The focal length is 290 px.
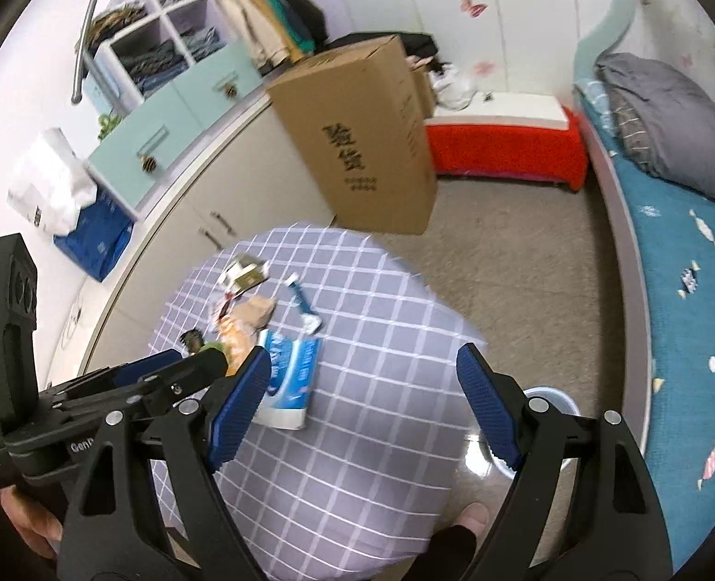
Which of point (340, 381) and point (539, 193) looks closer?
point (340, 381)

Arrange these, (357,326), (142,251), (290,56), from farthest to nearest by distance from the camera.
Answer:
(290,56) → (142,251) → (357,326)

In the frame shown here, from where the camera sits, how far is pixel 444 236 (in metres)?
1.228

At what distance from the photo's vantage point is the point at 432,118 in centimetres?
110.0

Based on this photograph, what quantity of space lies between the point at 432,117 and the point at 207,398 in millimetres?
1363

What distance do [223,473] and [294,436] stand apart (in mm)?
131

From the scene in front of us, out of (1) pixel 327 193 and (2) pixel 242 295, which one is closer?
(2) pixel 242 295

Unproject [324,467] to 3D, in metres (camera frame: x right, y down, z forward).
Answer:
(-0.036, 0.193, 0.267)

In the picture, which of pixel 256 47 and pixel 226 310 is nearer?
pixel 226 310

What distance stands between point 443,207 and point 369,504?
1.310m

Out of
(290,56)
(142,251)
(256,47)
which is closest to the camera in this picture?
(142,251)

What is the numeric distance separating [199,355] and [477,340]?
27.2 centimetres

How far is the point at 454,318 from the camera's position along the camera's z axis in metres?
0.316

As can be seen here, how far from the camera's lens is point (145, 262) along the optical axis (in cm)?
63.0

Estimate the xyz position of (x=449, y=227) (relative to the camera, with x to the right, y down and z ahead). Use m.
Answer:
(0.423, -0.287, 1.247)

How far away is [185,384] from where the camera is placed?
0.115m

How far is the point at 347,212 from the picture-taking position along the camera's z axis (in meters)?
1.321

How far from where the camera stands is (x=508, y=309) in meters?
0.967

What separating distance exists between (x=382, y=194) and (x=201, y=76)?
87.2 centimetres

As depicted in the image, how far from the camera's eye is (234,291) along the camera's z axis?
0.437 metres

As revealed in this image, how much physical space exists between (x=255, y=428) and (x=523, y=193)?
4.724 ft

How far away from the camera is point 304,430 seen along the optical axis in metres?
0.297

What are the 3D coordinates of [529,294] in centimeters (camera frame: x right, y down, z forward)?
(65.9, 2.3, 95.9)
